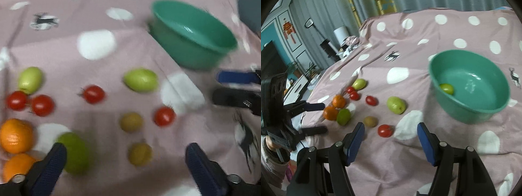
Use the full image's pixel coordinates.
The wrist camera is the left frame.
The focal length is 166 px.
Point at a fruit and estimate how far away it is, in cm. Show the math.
Location: (140, 153)
Endpoints: (127, 154), (152, 154)
Span in the image = 152 - 127 = 25 px
Actual span ≈ 2.8 cm
Distance = focal length * actual span / span in the image = 166 * 2.8 / 25 = 18.6 cm
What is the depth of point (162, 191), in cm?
15.2
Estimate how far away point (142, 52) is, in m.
0.294
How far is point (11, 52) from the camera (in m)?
0.231
